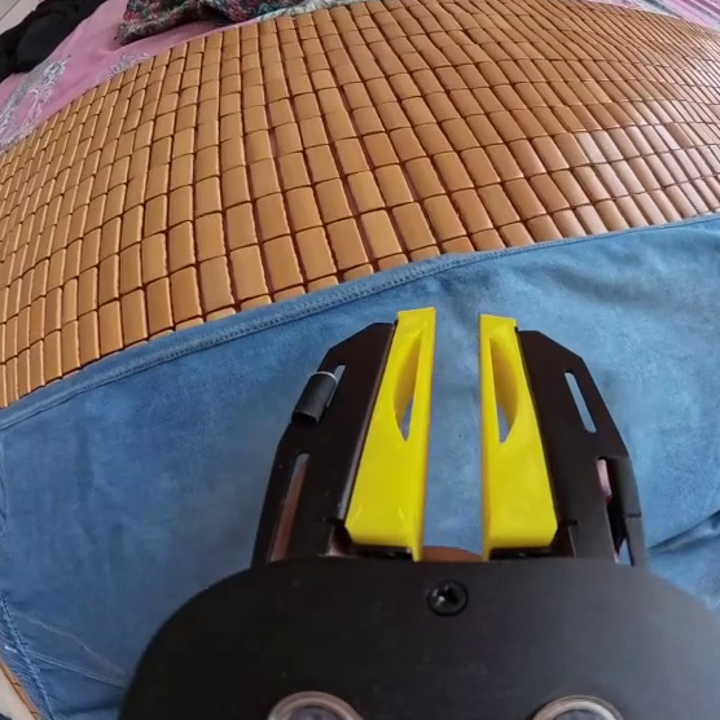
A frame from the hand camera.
The point at column 657, row 459 lies at roughly 19.1 centimetres from the camera.
The point at column 241, row 376 lies at roughly 23.8 centimetres from the camera.
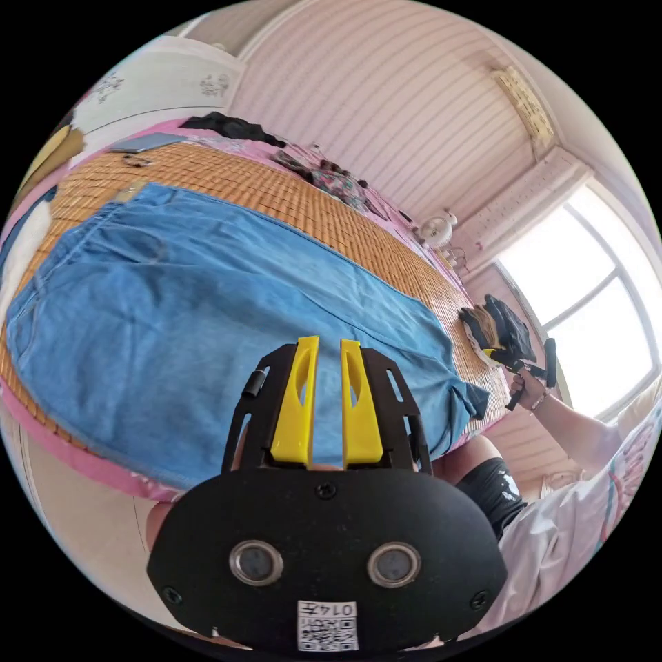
The point at column 261, row 388 lies at roughly 8.4 centimetres from the camera.
The point at column 203, row 243 lies at roughly 24.3 centimetres from the camera.
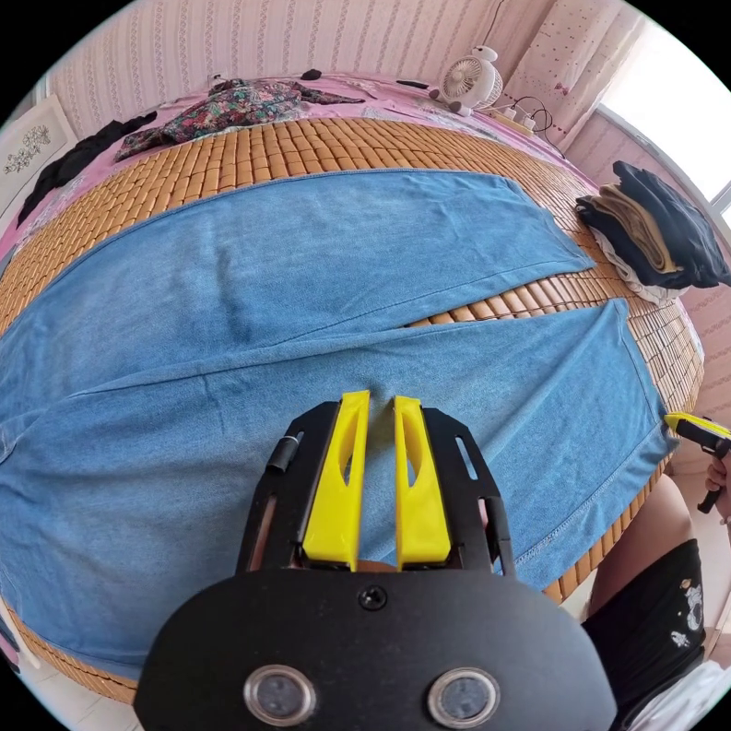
The point at column 234, row 345 lies at roughly 19.0 centimetres from the camera.
The point at column 411, row 313 lies at roughly 22.6 centimetres from the camera.
